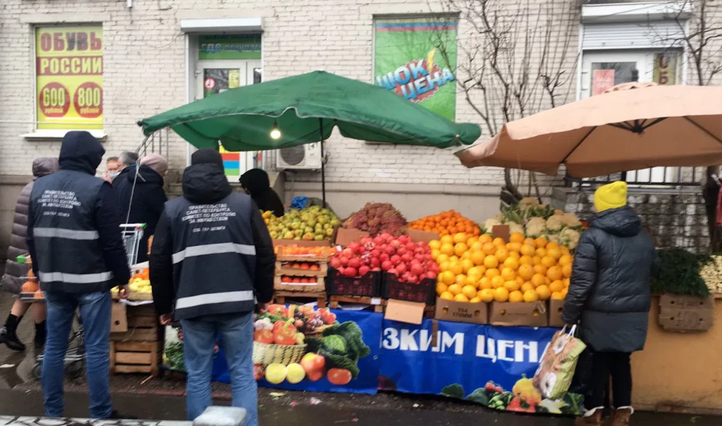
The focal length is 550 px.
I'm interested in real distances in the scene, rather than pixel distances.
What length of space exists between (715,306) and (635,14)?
535 cm

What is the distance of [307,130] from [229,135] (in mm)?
942

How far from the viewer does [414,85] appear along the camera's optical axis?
8.70 meters

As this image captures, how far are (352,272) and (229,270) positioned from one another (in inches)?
63.9

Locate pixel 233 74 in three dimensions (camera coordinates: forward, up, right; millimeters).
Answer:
(9523, 2407, -2229)

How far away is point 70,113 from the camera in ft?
31.8

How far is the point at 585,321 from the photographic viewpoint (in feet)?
12.5

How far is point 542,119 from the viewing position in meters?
3.68

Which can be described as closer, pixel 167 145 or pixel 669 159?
pixel 669 159

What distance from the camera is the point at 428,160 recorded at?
869cm

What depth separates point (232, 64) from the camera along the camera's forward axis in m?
9.48

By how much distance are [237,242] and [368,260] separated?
1696 millimetres

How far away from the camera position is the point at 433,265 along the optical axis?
465 cm

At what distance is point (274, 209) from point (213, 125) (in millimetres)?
1187

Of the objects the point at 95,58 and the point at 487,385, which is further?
the point at 95,58

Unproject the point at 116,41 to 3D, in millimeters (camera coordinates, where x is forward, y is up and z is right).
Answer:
(9195, 2892, -4117)

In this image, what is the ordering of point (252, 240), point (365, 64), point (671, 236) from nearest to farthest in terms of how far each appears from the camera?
1. point (252, 240)
2. point (671, 236)
3. point (365, 64)

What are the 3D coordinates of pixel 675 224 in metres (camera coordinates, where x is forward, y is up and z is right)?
(7.33, -0.15, 4.22)

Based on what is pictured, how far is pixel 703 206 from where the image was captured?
23.9ft

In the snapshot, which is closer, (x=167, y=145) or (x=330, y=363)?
(x=330, y=363)

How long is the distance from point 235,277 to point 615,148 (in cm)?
363

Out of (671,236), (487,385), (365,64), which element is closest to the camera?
(487,385)

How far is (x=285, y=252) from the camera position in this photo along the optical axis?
4867mm
